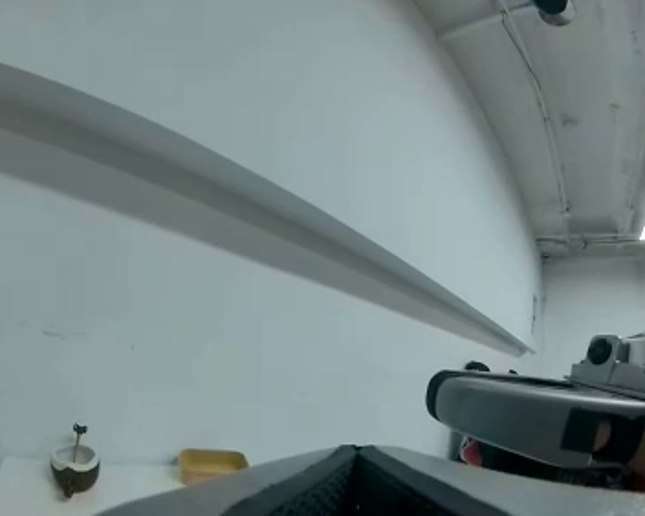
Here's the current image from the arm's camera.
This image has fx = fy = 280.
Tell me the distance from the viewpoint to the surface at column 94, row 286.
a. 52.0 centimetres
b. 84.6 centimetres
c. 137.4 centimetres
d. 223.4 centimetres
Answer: a.
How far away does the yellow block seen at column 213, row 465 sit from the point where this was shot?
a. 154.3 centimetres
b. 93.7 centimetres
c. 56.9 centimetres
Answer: c.
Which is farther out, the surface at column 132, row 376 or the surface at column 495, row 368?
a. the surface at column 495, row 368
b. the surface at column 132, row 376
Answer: a.
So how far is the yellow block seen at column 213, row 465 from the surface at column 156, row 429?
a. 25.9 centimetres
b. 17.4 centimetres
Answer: b.
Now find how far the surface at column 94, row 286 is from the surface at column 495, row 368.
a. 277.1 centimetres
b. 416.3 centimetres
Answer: a.
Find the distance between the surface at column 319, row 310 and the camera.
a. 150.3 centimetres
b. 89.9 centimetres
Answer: b.
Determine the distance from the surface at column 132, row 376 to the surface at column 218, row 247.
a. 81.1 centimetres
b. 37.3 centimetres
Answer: b.
